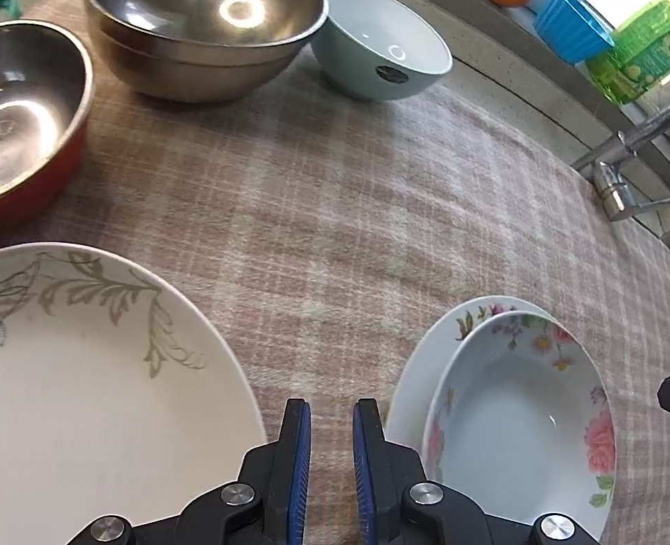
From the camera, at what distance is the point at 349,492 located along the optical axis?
0.193 meters

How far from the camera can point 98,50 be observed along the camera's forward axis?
0.183 meters

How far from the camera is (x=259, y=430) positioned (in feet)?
0.520

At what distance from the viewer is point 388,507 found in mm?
73

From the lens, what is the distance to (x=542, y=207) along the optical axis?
0.363 m

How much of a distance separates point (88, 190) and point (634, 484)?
0.496m

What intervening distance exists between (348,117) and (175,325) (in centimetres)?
19.5

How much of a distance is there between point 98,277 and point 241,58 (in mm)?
121

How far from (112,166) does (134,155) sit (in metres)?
0.015

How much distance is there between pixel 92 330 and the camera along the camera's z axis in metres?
0.165

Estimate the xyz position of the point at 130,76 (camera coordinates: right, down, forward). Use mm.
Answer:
(-107, -105, 190)

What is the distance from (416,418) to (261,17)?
252 millimetres

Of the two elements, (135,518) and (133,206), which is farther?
(133,206)

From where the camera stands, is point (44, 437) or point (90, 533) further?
point (44, 437)

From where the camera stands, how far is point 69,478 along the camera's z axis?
14.1 centimetres

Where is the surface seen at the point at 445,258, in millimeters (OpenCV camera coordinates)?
(73, -10, 277)

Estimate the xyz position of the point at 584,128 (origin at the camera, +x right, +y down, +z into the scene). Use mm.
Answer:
(374, -223, 540)

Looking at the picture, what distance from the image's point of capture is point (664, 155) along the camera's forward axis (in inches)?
22.05

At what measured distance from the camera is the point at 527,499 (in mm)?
225

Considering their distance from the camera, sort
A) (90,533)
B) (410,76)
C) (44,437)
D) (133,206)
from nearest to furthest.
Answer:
1. (90,533)
2. (44,437)
3. (133,206)
4. (410,76)

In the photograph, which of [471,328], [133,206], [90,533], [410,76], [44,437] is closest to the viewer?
[90,533]

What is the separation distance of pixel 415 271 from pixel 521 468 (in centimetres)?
14.4

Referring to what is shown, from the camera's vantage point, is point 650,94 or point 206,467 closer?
point 206,467
